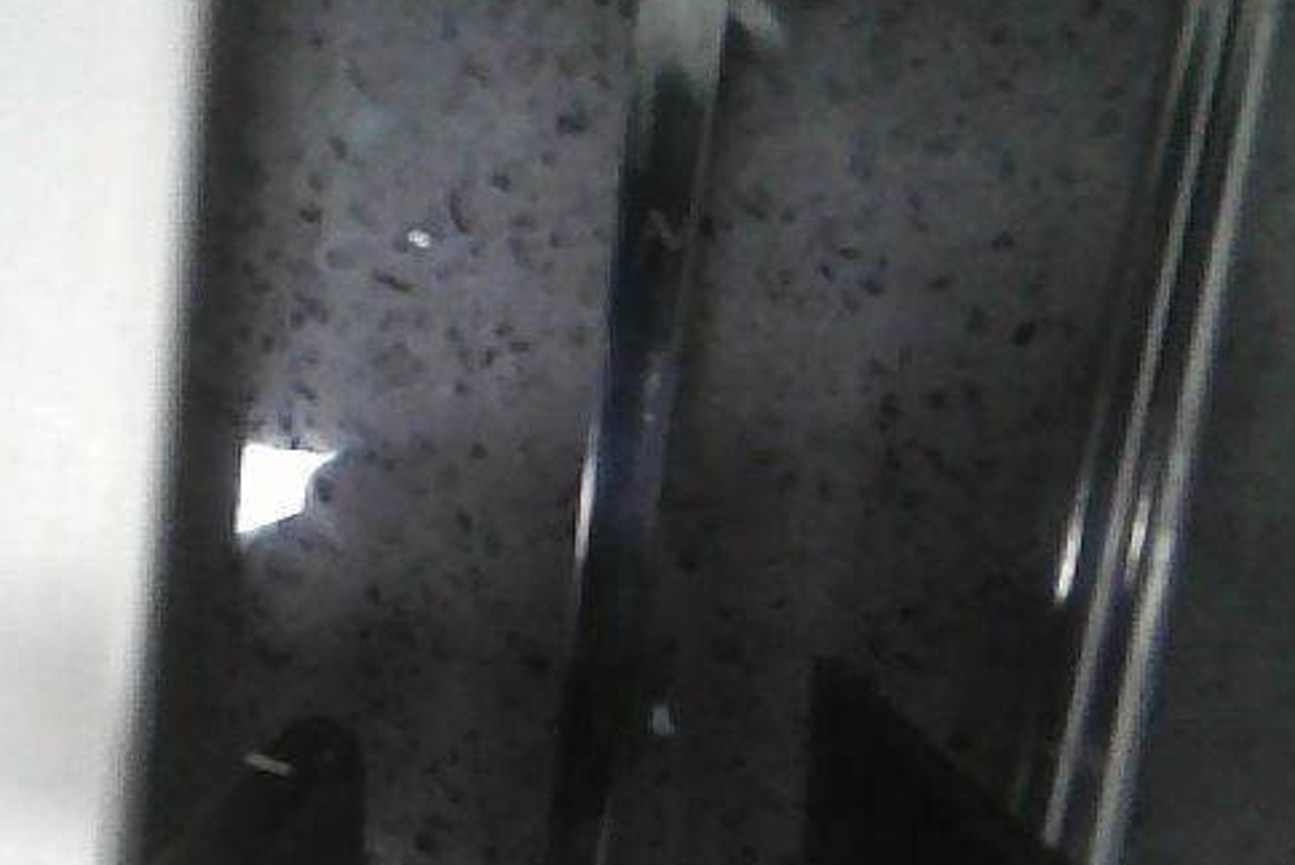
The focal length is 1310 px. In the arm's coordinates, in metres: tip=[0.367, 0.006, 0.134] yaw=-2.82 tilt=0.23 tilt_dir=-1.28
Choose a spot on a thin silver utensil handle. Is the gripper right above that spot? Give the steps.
Thin silver utensil handle: at (630, 448)
Spot straight below the gripper: (597, 737)
Gap right in the image ≈ 0.004 m
Gap up in the image ≈ 0.030 m
Image right, in the arm's axes = (cos(yaw), sin(yaw)) = (cos(-2.82), sin(-2.82)) = (-0.949, -0.316)
Image up, in the arm's axes = (-sin(yaw), cos(yaw)) = (0.316, -0.949)
Move = gap right · image right + gap up · image up = 0.004 · (-0.949, -0.316) + 0.030 · (0.316, -0.949) = (0.006, -0.030) m
Goal = tip + move = (0.367, 0.006) + (0.006, -0.030) = (0.373, -0.024) m
Length of the move = √(0.006² + (-0.030)²) = 0.031 m
Lined up (within 0.02 m)? 0.031 ≥ 0.02, so no
